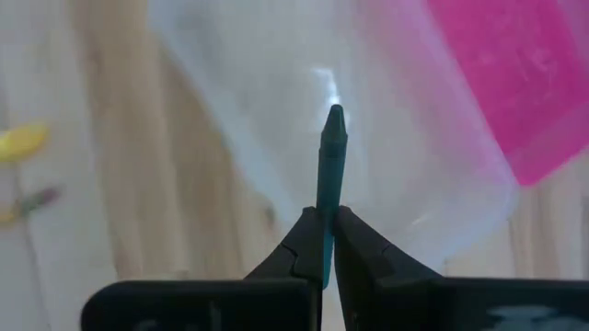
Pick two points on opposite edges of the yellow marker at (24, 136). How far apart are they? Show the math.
Real size ≈ 1.9 cm
Endpoints: (24, 125), (24, 157)
Size in pixels = 157 - 125 = 32 px
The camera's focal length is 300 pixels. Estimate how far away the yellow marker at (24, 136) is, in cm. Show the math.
Distance from the camera = focal length · real size / size in pixels = 300 · 1.9 / 32 = 17.8 cm
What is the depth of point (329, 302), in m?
0.214
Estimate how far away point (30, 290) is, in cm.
18.3
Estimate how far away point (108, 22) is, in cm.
18.2
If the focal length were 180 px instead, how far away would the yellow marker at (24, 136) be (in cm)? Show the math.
Distance from the camera = focal length · real size / size in pixels = 180 · 1.9 / 32 = 10.7 cm
